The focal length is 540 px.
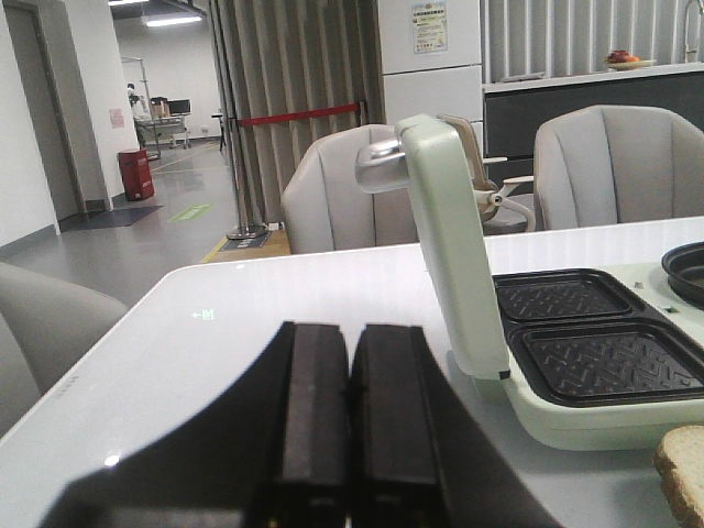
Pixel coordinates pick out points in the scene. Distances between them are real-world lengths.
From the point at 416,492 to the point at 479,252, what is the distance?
0.263m

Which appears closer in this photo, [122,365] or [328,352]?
[328,352]

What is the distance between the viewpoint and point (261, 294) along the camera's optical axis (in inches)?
30.88

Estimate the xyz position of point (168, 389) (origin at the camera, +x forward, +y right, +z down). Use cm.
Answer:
(55.0, -18.7, 15.3)

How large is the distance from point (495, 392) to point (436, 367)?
0.374 m

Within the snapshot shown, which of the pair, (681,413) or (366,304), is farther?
(366,304)

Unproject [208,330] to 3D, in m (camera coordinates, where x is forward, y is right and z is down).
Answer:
(0.680, -0.182, 0.115)

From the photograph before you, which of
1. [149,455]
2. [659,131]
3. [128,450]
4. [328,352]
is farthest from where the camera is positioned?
[659,131]

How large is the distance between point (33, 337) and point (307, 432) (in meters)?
0.752

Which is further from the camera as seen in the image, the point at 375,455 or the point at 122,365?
the point at 122,365

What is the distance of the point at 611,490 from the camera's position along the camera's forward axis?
36.1cm

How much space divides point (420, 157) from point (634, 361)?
243 mm

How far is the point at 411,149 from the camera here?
0.331m

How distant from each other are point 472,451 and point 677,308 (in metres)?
0.480

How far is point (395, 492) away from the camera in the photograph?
70 mm

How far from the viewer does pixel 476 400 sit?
0.469 m

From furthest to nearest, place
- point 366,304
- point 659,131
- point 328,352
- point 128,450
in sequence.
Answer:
point 659,131 → point 366,304 → point 128,450 → point 328,352

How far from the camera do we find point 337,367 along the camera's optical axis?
0.332 ft

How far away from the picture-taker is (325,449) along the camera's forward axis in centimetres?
7.9

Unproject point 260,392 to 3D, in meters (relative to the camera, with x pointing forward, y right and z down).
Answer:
(0.088, -0.015, 0.025)

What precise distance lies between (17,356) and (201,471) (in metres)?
0.748

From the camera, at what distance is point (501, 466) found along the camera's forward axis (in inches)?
2.93

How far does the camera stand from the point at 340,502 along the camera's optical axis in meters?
0.072
